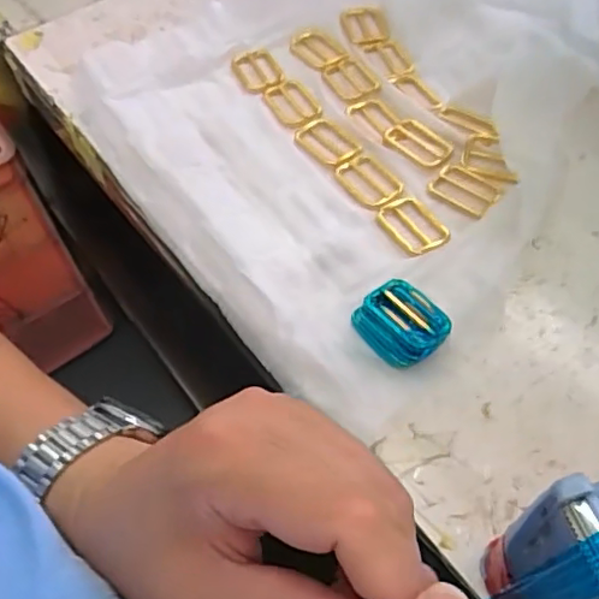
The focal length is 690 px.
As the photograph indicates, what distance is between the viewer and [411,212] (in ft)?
1.412

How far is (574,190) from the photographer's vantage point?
424 millimetres

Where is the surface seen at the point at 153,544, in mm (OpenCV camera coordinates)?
(-48, 82, 228)

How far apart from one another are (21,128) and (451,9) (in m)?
0.793

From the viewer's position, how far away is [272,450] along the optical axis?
0.220m

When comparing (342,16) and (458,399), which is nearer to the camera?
(458,399)

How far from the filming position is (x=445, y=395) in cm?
35.4

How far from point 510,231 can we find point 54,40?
0.405 metres

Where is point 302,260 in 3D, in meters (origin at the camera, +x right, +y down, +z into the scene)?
(0.002, -0.023, 0.410)

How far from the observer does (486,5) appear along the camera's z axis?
1.724ft

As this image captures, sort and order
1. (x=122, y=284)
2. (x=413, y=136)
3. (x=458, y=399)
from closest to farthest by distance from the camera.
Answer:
1. (x=458, y=399)
2. (x=413, y=136)
3. (x=122, y=284)

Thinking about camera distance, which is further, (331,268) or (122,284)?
(122,284)

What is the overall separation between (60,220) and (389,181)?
870 millimetres

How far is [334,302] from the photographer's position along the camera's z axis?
388 millimetres

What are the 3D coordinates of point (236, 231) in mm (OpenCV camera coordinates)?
(-38, -41, 422)

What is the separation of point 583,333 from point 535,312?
28mm

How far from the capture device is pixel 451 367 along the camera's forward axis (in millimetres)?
362

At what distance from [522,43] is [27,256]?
935 mm

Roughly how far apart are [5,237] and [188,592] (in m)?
1.003

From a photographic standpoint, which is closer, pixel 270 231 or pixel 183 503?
pixel 183 503

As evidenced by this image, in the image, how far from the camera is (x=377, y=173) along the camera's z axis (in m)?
0.453

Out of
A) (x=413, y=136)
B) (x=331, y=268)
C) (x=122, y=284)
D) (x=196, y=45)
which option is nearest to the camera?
(x=331, y=268)

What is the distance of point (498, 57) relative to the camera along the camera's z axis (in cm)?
45.8
